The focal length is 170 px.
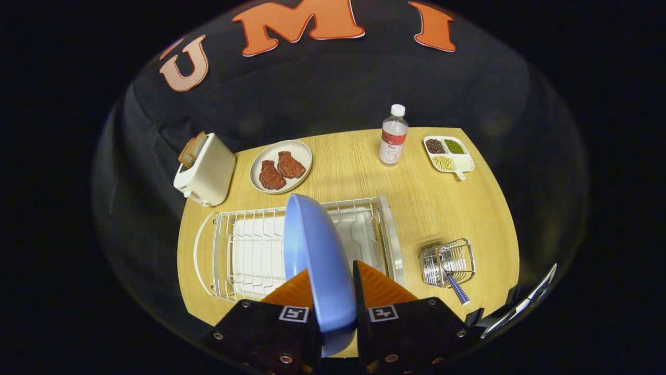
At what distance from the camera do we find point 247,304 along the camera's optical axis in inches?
2.40

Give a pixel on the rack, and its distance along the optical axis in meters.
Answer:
(244,250), 0.352 meters

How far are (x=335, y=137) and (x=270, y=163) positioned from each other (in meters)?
0.227

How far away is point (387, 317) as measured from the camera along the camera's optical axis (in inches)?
2.10

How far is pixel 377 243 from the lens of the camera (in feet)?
1.093

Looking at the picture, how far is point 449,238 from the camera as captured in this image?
0.317 metres

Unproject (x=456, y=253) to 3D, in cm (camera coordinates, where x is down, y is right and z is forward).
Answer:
(15.7, 26.0, 26.6)

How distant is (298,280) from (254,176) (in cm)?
43.9

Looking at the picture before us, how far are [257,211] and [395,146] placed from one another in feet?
1.155

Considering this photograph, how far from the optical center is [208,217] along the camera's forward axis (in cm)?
36.2

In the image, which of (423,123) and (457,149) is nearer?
(457,149)

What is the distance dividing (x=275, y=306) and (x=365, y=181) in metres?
0.397

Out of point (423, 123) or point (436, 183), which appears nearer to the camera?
point (436, 183)

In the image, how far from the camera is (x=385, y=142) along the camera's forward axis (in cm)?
37.6

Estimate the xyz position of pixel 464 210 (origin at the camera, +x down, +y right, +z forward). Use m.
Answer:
(0.064, 0.339, 0.342)

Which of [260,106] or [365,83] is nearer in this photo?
[365,83]

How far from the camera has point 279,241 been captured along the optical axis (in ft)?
1.170

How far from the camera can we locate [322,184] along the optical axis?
44.3 centimetres
